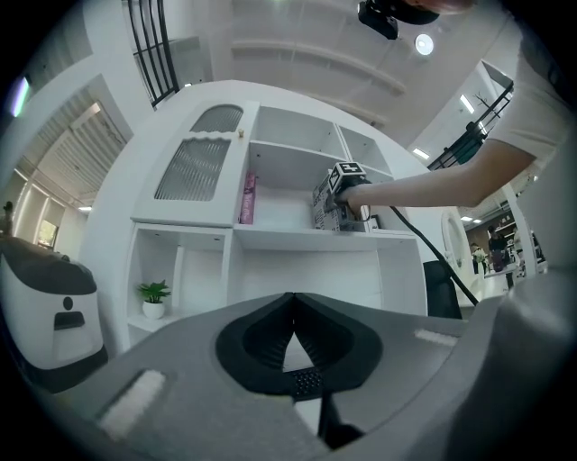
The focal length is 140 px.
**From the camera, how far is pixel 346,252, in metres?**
0.63

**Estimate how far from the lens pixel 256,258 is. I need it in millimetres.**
533

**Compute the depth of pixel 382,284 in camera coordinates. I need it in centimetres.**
60

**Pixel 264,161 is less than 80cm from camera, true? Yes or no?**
Yes.

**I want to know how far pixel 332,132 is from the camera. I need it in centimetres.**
62

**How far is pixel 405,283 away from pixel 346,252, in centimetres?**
31

